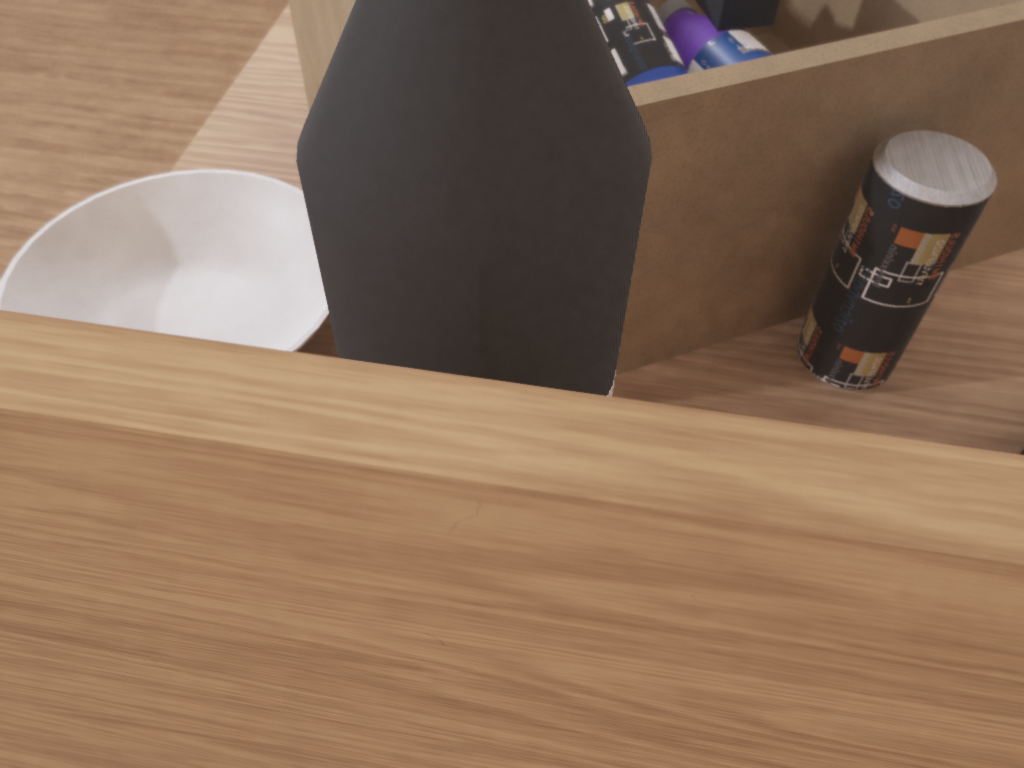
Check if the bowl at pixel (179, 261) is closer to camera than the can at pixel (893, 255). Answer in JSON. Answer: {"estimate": false}
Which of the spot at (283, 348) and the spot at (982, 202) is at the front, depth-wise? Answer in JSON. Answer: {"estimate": "spot at (982, 202)"}
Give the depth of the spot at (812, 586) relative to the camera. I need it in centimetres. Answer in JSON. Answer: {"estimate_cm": 13.5}
